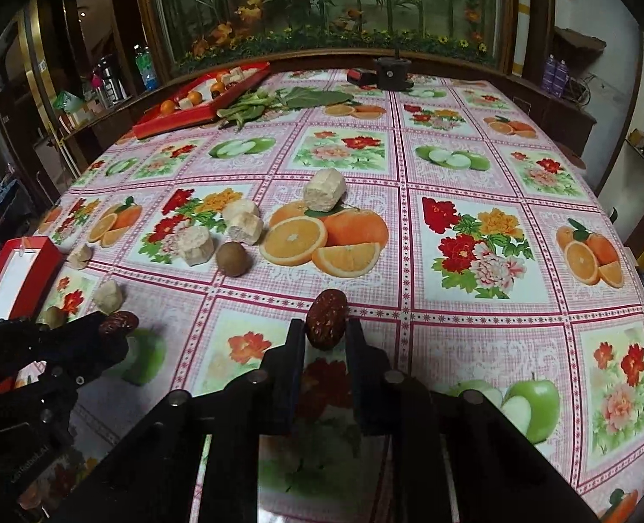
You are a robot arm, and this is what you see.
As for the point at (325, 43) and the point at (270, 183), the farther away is the point at (325, 43).
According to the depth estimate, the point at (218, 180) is 0.24 m from the camera.
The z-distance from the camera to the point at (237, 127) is 0.32 m.
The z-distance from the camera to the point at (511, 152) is 0.24 m.
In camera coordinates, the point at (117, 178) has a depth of 0.29 m.
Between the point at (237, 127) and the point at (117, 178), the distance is 0.20 m.
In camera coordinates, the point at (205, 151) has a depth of 0.28 m.
